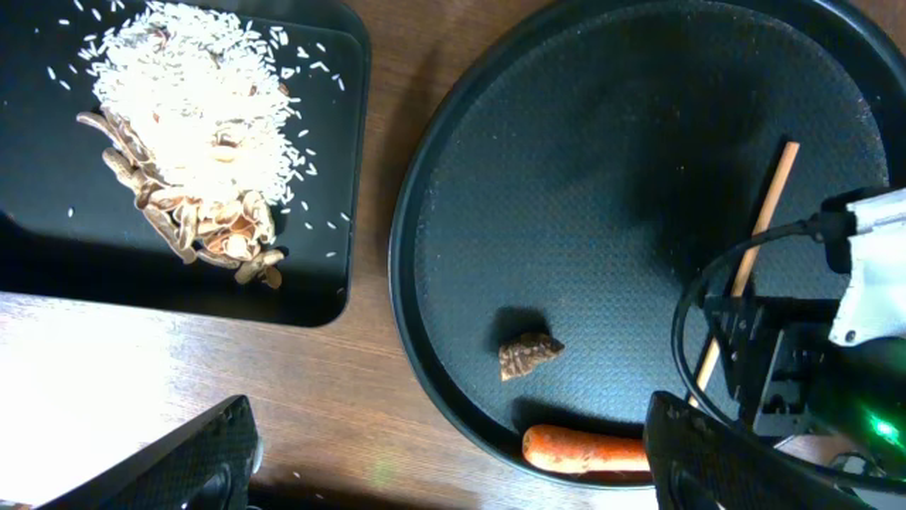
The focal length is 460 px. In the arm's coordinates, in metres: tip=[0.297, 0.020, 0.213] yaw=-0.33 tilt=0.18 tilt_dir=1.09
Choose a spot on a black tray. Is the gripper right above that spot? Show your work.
Black tray: at (92, 255)
Going straight down, the gripper lands at: (444, 217)
Offset right in the image ≈ -0.237 m
Offset up in the image ≈ -0.027 m
Image right, in the arm's axes = (cos(yaw), sin(yaw)) = (cos(-0.33), sin(-0.33)) = (0.946, -0.324)
Image up, in the arm's axes = (-sin(yaw), cos(yaw)) = (0.324, 0.946)
Move = offset right × image right + offset up × image up = -0.237 × (0.946, -0.324) + (-0.027) × (0.324, 0.946) = (-0.233, 0.051) m
Goal = tip + move = (0.297, 0.020) + (-0.233, 0.051) = (0.064, 0.071) m
Length of the move = √((-0.233)² + 0.051²) = 0.239 m
Lined up (within 0.02 m)? 0.239 ≥ 0.02, so no
